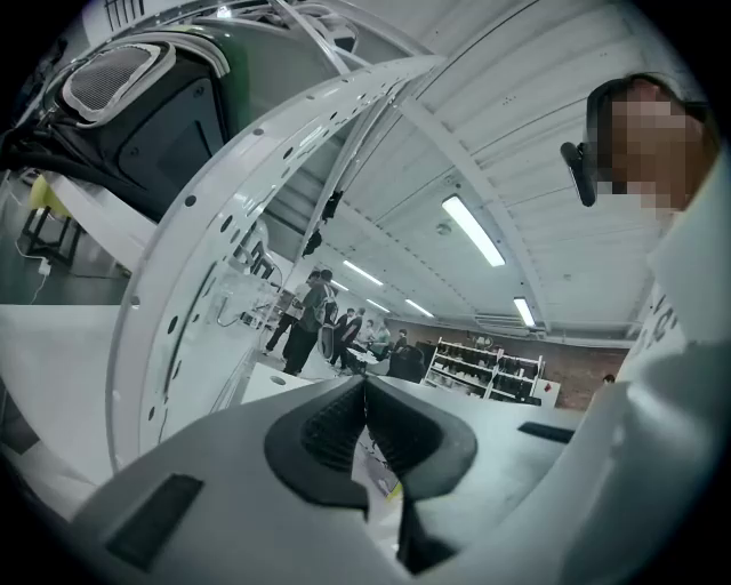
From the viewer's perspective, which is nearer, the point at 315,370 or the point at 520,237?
the point at 520,237

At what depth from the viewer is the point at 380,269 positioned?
4.336 m

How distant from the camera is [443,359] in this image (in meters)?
4.156

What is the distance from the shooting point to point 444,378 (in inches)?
153.48

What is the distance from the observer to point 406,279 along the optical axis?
4.250 m

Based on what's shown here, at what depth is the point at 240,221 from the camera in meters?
0.088

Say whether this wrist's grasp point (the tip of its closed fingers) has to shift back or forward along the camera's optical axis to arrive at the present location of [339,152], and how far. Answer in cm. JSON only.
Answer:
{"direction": "forward", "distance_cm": 28.7}

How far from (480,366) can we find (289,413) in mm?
4703

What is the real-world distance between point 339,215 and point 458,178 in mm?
2045

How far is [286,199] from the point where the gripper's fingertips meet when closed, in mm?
870

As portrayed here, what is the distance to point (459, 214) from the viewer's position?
1.548 meters

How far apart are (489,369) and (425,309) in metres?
2.437

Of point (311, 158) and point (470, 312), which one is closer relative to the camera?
point (311, 158)

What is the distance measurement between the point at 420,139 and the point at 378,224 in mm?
1649

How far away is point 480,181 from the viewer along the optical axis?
1.313 metres

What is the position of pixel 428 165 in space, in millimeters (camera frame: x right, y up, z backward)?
(703, 1349, -1526)

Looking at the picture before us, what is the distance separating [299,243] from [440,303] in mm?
4351

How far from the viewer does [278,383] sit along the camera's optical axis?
0.496 metres

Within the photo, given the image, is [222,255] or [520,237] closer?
[222,255]

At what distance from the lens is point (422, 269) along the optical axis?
3.436m

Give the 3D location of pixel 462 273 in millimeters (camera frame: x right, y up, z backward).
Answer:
(1929, 358, -3076)

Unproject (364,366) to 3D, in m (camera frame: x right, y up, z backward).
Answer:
(0.042, -1.332, -2.953)

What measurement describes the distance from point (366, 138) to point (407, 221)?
200.8 centimetres

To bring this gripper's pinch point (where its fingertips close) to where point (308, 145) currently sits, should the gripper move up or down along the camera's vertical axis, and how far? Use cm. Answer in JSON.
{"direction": "up", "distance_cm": 16.9}

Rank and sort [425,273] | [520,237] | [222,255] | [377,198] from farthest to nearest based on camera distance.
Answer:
[425,273] → [377,198] → [520,237] → [222,255]

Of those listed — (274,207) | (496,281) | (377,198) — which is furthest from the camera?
(496,281)

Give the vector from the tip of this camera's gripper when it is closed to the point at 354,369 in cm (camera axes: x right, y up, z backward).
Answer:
(-15.8, -141.8, -299.4)
